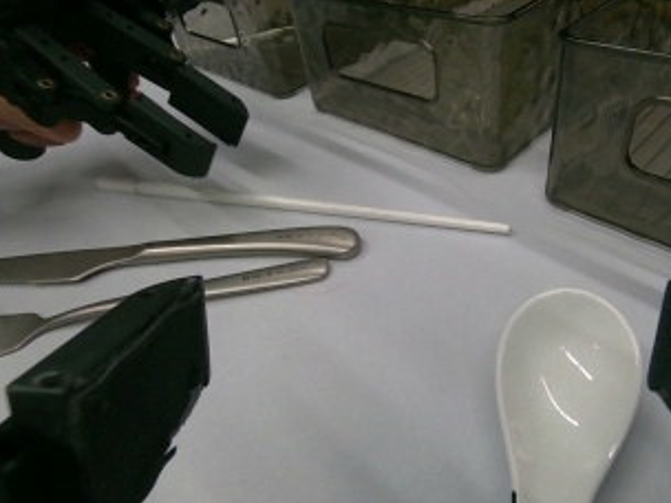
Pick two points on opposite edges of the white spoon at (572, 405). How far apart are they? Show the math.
Physical span ≈ 3.9 cm
Edge pixels: (497, 405), (636, 405)
Span in the image = 636 - 497 = 139 px
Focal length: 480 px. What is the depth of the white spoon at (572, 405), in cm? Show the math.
Distance = focal length × physical span / span in the image = 480 × 3.9 / 139 = 13.5 cm
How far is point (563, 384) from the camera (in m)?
0.146
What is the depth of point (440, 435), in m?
0.152
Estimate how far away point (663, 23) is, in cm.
25.3
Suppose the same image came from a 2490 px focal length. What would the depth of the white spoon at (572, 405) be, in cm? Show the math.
Distance = focal length × physical span / span in the image = 2490 × 3.9 / 139 = 69.9 cm
